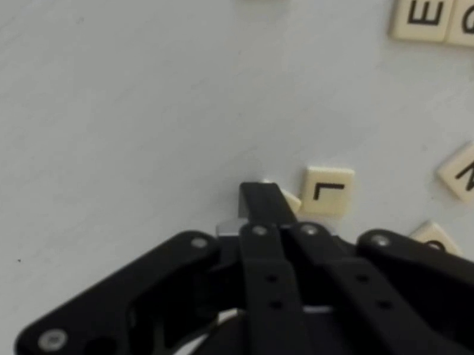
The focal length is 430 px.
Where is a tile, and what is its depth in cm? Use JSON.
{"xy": [425, 0], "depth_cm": 15.1}
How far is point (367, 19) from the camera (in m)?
0.156
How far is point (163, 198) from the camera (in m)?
0.176
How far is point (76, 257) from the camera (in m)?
0.184
